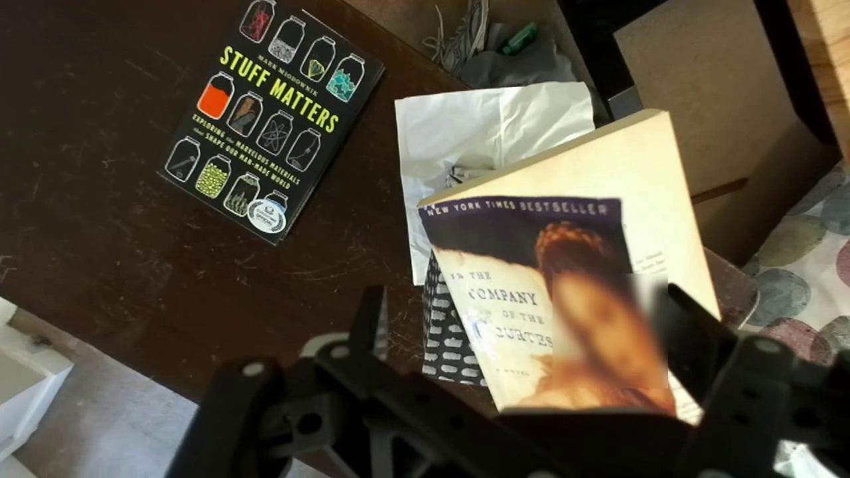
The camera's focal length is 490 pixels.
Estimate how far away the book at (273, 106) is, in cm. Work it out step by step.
True size ≈ 22.4 cm
Endpoints: (213, 207), (323, 25)
Size in pixels = sqrt((323 - 213)^2 + (207 - 25)^2) = 213 px
Distance = focal length * true size / size in pixels = 490 * 22.4 / 213 = 51.5 cm
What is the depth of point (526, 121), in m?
0.513
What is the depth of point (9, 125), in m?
0.531
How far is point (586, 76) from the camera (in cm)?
120.8
